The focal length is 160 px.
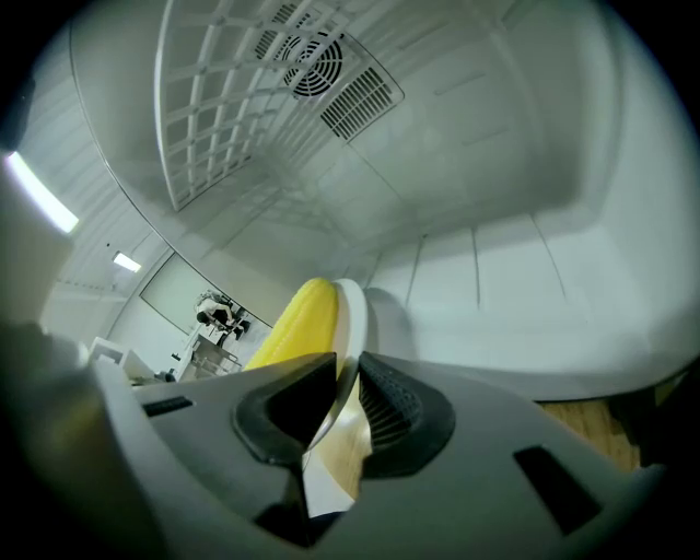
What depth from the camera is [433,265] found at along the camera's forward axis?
0.166 metres

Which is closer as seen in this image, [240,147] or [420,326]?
[420,326]

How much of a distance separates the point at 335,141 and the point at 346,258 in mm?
196

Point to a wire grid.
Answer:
(220,100)

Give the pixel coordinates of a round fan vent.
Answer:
(329,60)

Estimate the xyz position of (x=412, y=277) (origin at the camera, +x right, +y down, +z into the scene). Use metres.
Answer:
(0.070, -0.001, 0.175)

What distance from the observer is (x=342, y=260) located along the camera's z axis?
0.319 meters

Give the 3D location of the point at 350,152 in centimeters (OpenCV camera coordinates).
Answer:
(0.1, -16.8, 19.1)

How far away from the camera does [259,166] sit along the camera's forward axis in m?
0.232

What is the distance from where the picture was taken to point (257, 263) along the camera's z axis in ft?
0.743

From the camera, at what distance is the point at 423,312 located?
0.140m

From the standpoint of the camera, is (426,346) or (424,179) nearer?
(426,346)

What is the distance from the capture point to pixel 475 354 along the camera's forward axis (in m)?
0.090

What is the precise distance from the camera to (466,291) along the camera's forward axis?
0.403 feet

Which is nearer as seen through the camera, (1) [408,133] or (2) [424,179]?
(1) [408,133]

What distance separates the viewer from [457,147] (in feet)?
0.429

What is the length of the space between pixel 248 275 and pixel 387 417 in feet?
0.765

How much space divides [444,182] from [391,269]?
0.422ft

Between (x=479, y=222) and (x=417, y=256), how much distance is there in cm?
8.3
